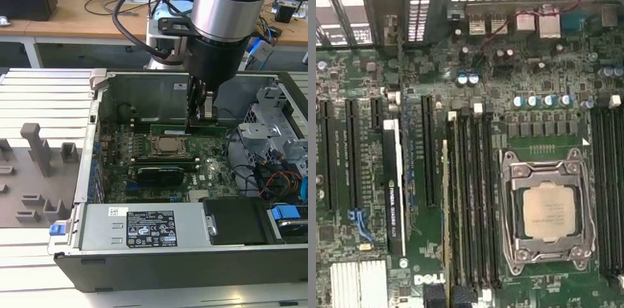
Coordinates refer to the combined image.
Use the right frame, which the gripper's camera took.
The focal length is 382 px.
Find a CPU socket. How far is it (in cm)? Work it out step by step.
Pixel: (546, 212)
Endpoints: (543, 162), (550, 260)
Apparent span = √((550 - 543)² + (260 - 162)²) = 98 px
Actual span ≈ 8.2 cm
Depth = focal length × actual span / apparent span = 382 × 8.2 / 98 = 32.0 cm
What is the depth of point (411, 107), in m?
0.316
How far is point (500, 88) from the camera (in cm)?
32.0
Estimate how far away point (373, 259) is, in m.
0.310
